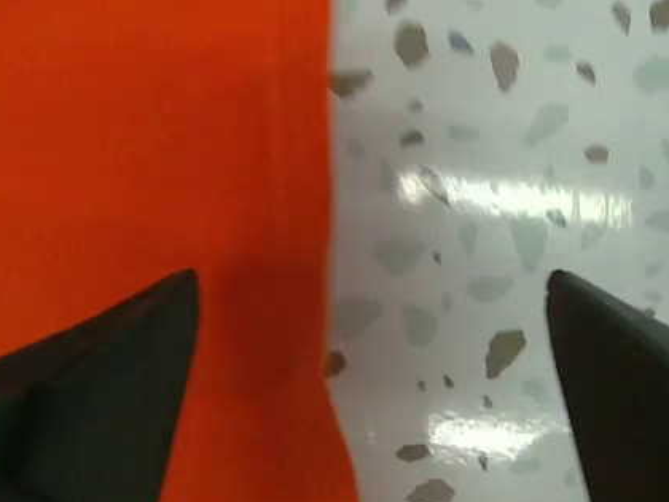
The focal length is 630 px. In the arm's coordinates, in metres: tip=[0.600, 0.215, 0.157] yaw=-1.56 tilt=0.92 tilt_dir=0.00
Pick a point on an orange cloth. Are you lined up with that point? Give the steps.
Orange cloth: at (83, 129)
Where the gripper would land if lowered straight down: (370, 266)
Gap right in the image ≈ -0.120 m
Gap up in the image ≈ 0.057 m
Image right, in the arm's axes = (cos(yaw), sin(yaw)) = (cos(-1.56), sin(-1.56)) = (0.011, -1.000)
Image up, in the arm's axes = (-sin(yaw), cos(yaw)) = (1.000, 0.011)
Move = gap right * image right + gap up * image up = -0.120 * (0.011, -1.000) + 0.057 * (1.000, 0.011) = (0.056, 0.121) m
Target = tip + move = (0.600, 0.215) + (0.056, 0.121) = (0.656, 0.336) m
Distance to move = sqrt(0.056^2 + 0.121^2) = 0.133 m
Lined up (within 0.02 m)? 0.133 >= 0.02, so no
